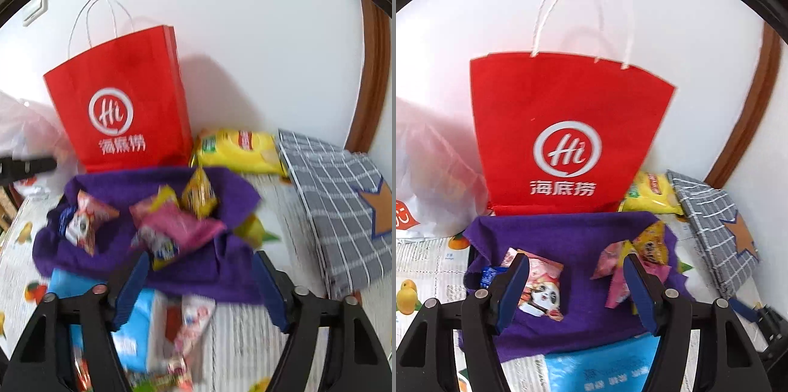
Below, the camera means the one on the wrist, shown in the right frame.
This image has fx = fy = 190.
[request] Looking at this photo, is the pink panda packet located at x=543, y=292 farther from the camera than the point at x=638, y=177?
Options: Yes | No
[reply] No
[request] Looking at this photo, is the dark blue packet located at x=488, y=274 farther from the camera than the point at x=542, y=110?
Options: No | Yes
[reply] Yes
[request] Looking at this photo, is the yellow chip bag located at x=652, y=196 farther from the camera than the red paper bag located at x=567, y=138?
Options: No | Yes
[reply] Yes
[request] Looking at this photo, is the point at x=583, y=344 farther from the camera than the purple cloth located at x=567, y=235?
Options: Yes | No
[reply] No
